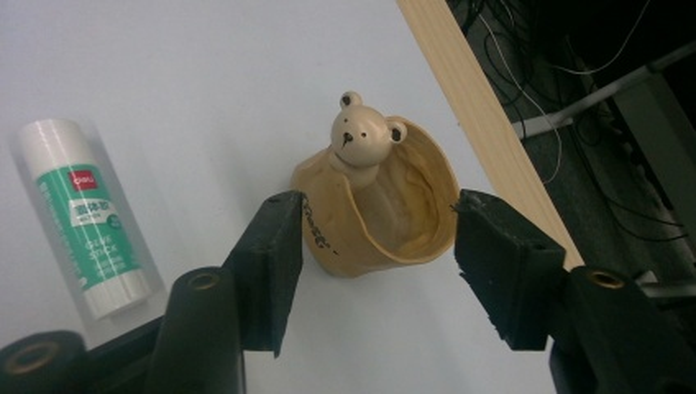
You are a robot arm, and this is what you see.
Looking through the camera, pixel 422,232 is about 20.5 centimetres away.
Looking through the camera, the bear cup @ 381,209 is about 21.2 centimetres away.
Looking through the camera, pixel 554,69 is about 146.0 centimetres away.
Looking through the camera, pixel 555,329 is about 7.2 centimetres away.
Looking through the camera, pixel 381,306 is about 23.6 centimetres away.
Looking through the camera, pixel 133,99 is about 21.1 centimetres away.
As the crow flies, pixel 555,329 to the bear cup @ 381,209 is 14.3 centimetres.
Pixel 667,81 is at a depth of 114.1 centimetres.
